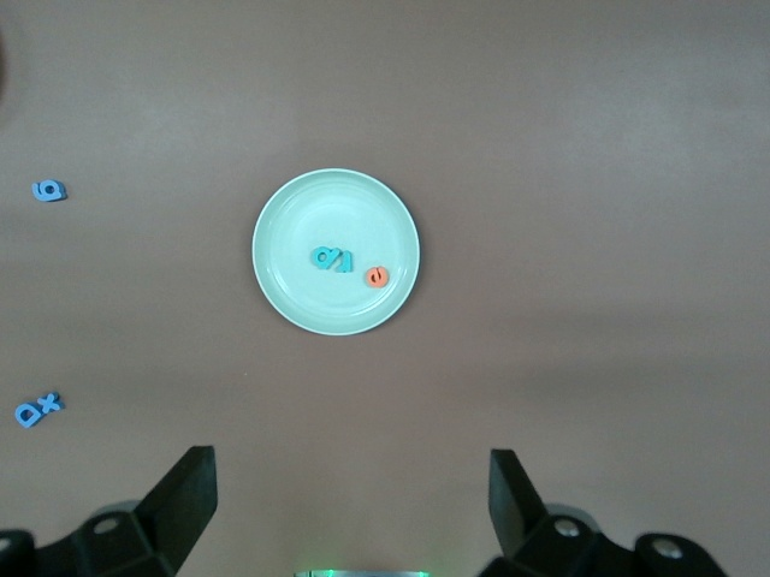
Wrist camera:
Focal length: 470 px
Measured from the camera, the blue plate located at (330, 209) is 22.1 inches away.
With respect to the gripper tips, the lateral displacement of the blue plate is 2.2 inches left.
To point straight at the blue plate, the robot's hand shifts in its camera picture up.
